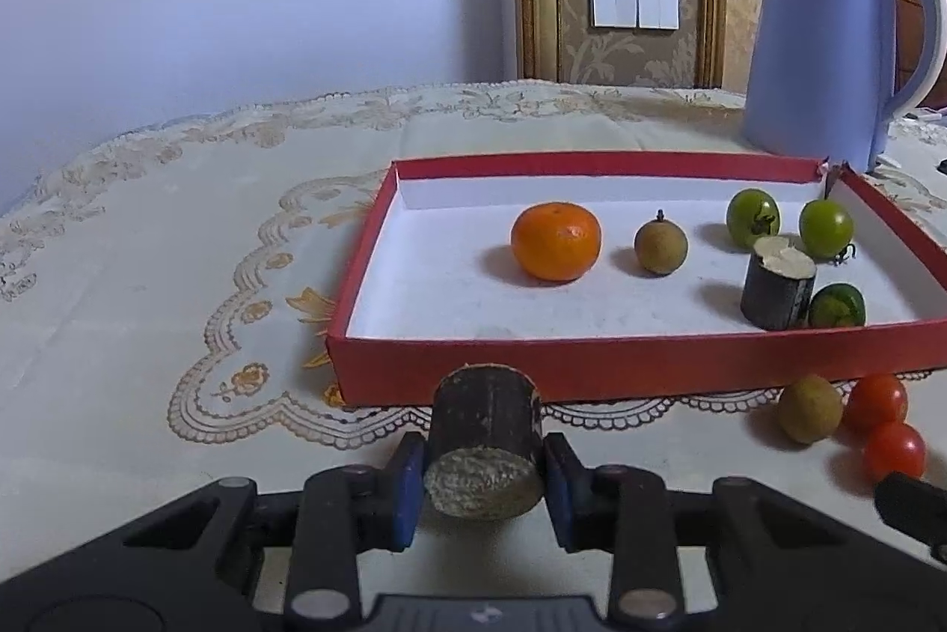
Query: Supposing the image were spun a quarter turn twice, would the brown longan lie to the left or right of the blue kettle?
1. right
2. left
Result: 1. right
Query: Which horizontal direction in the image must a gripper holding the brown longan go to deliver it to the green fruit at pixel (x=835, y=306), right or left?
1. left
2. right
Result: 2. right
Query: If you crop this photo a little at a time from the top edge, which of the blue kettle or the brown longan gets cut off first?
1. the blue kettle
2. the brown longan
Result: 1. the blue kettle
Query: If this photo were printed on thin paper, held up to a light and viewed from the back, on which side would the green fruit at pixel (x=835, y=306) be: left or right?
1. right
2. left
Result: 2. left
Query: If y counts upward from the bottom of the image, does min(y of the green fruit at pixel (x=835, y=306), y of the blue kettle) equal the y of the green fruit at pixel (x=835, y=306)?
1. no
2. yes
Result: 2. yes
